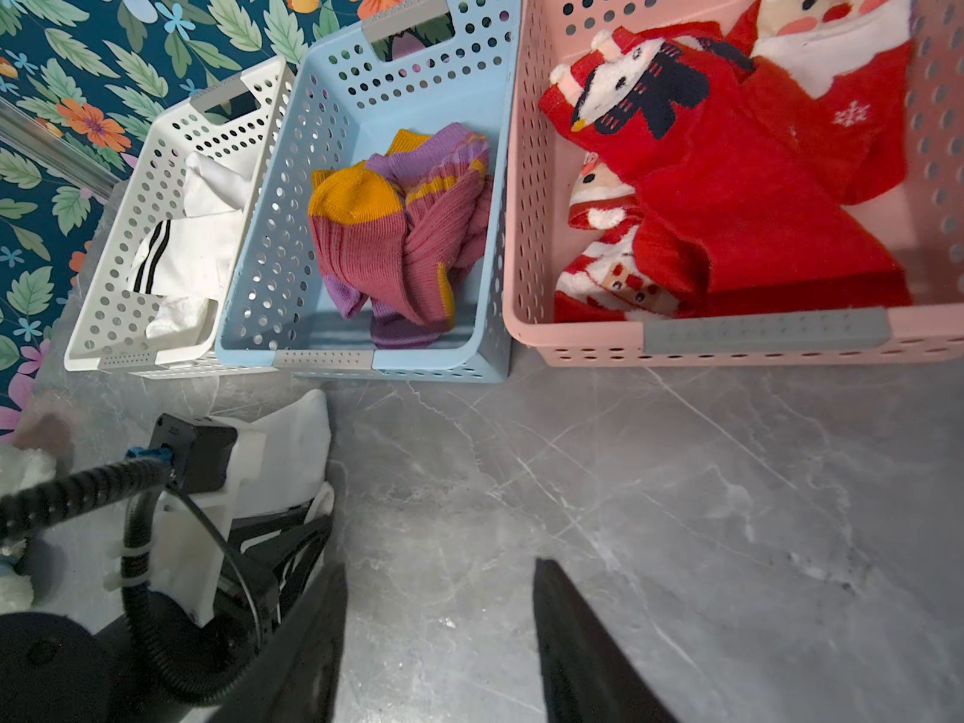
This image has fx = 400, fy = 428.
The Euclidean distance from the gripper fingertips to the blue basket at <358, 96> is 43 centimetres.
Relative to where the gripper currently aims, the pink basket at <584, 344> lies 7 centimetres to the right and 1 centimetre up.
The approach depth from the fingertips to the pink basket at <584, 344> is about 11 centimetres.
